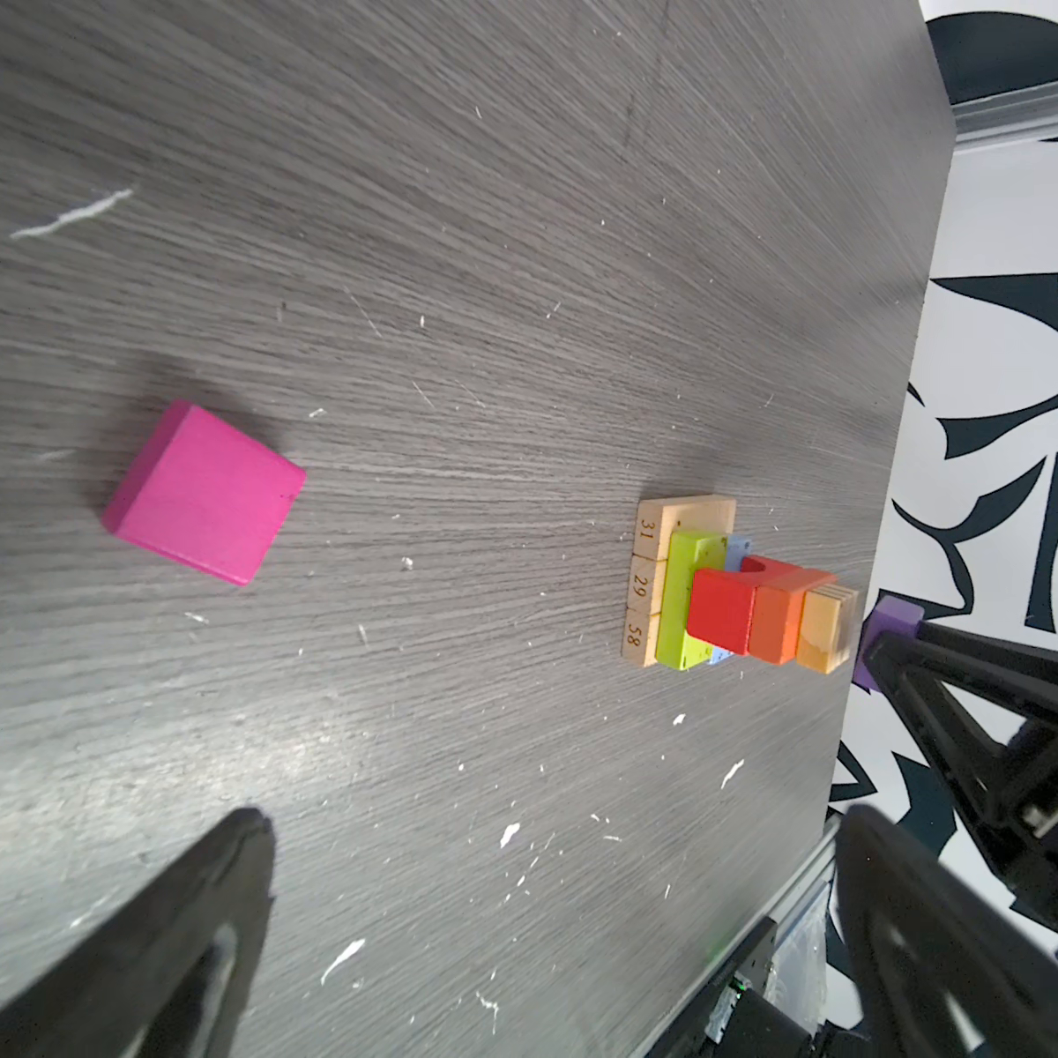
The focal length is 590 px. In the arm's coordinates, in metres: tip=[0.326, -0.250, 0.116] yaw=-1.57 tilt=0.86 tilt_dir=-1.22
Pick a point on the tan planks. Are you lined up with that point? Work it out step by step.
Tan planks: at (643, 587)
Where the gripper would land if it went straight down: (269, 652)
Error right in the picture ≈ 0.168 m
Error up in the picture ≈ -0.023 m, ignoring height (the point only appears above the landing spot because of the viewpoint)
Picture right, in the arm's axes = (cos(yaw), sin(yaw)) = (cos(-1.57), sin(-1.57)) = (0.001, -1.000)
Picture up, in the arm's axes = (-sin(yaw), cos(yaw)) = (1.000, 0.001)
Move = error right · picture right + error up · picture up = 0.168 · (0.001, -1.000) + (-0.023) · (1.000, 0.001) = (-0.023, -0.168) m
Target = tip + move = (0.326, -0.250) + (-0.023, -0.168) = (0.303, -0.418) m
Distance to move = √((-0.023)² + (-0.168)²) = 0.170 m
Lined up (within 0.02 m)? 0.170 ≥ 0.02, so no
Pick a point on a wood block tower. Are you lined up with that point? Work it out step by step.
Wood block tower: at (742, 600)
Where the gripper would land if it went straight down: (269, 652)
Error right in the picture ≈ 0.174 m
Error up in the picture ≈ -0.019 m, ignoring height (the point only appears above the landing spot because of the viewpoint)
Picture right, in the arm's axes = (cos(yaw), sin(yaw)) = (cos(-1.57), sin(-1.57)) = (0.001, -1.000)
Picture up, in the arm's axes = (-sin(yaw), cos(yaw)) = (1.000, 0.001)
Move = error right · picture right + error up · picture up = 0.174 · (0.001, -1.000) + (-0.019) · (1.000, 0.001) = (-0.019, -0.174) m
Target = tip + move = (0.326, -0.250) + (-0.019, -0.174) = (0.307, -0.424) m
Distance to move = √((-0.019)² + (-0.174)²) = 0.175 m
Lined up (within 0.02 m)? 0.175 ≥ 0.02, so no
